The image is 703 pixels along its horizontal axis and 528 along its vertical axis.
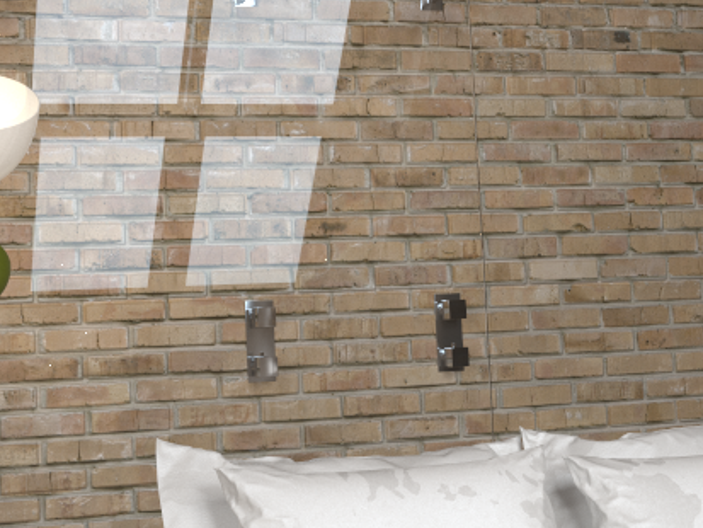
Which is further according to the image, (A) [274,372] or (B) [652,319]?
(B) [652,319]

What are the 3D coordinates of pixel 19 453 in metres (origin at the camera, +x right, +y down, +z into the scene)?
(-0.74, 0.42, 3.36)

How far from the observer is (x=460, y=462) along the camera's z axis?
134 inches

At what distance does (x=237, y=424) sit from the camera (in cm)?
353

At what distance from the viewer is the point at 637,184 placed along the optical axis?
3.90 m

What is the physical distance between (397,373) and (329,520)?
2.38 feet

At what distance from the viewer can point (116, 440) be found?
135 inches

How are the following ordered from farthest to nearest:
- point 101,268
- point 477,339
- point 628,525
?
point 477,339 > point 101,268 > point 628,525

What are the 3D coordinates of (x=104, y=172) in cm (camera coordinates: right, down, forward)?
(-57, -21, 346)

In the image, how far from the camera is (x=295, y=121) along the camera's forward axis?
3.61 meters

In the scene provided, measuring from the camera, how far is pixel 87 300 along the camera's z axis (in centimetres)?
343

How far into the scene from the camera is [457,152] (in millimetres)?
3747

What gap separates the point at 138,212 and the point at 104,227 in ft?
0.29

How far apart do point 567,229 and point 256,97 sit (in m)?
0.87

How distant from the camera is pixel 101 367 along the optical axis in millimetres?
3429

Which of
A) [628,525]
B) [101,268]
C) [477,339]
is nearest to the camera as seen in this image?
[628,525]

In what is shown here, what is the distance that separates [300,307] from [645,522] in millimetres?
939

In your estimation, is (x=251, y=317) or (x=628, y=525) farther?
(x=251, y=317)

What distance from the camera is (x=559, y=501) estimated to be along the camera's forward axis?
3432 millimetres

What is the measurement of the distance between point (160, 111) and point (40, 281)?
49cm

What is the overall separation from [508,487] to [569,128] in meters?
1.09

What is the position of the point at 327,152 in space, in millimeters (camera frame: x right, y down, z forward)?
(-58, -270, 3636)

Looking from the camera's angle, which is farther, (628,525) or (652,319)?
(652,319)
